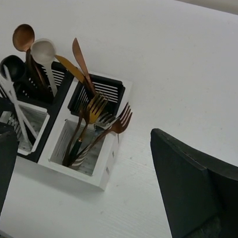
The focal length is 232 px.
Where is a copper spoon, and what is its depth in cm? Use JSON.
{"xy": [24, 37], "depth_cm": 41.9}
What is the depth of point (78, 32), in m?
0.626
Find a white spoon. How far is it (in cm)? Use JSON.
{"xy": [43, 51], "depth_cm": 42.0}
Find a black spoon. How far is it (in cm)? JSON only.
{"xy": [11, 67], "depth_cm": 42.0}
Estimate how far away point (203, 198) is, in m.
0.079
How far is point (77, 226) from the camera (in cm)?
44.4
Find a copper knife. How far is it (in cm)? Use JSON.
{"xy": [80, 63], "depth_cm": 40.6}
